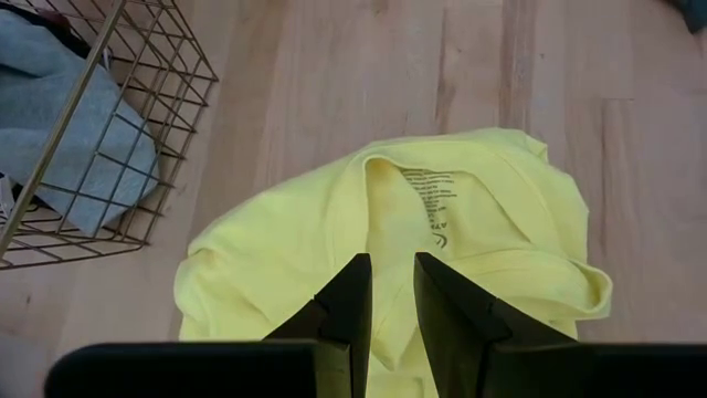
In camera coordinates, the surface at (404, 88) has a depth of 28.6 centimeters.
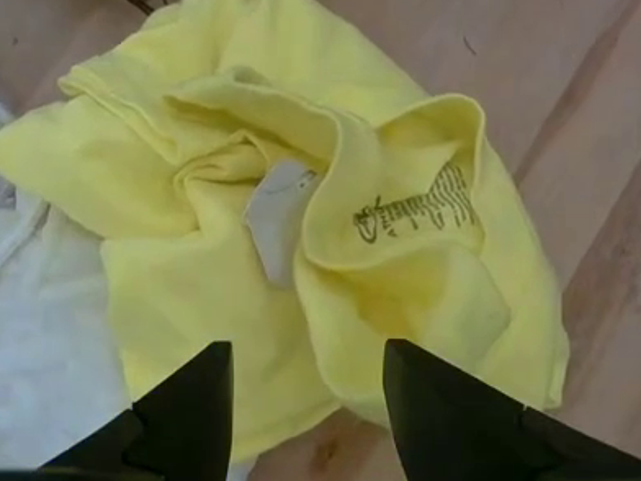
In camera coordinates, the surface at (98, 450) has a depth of 5.9 centimeters.
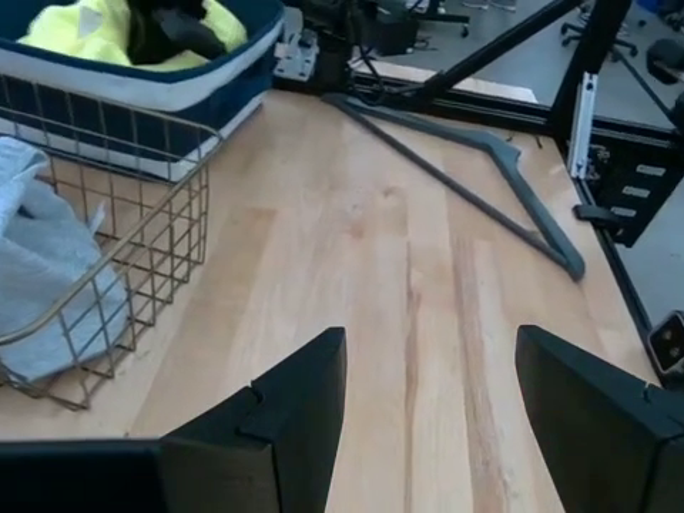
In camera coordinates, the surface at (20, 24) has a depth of 54.4 centimeters.
